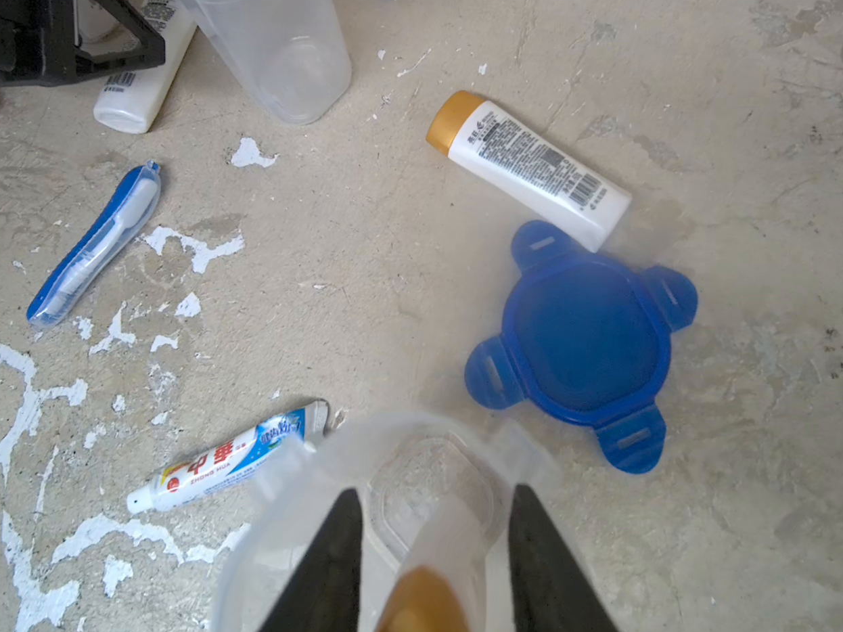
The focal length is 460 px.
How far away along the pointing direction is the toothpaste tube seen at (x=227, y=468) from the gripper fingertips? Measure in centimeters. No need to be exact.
9 cm
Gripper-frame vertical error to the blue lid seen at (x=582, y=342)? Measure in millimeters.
59 mm down
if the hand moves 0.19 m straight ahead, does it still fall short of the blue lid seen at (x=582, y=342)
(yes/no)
No
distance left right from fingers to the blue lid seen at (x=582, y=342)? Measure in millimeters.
78 mm right
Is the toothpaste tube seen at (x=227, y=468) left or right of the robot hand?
Left
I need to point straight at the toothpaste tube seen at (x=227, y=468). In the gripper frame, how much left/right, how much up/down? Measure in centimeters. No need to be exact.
10 cm left; 10 cm down
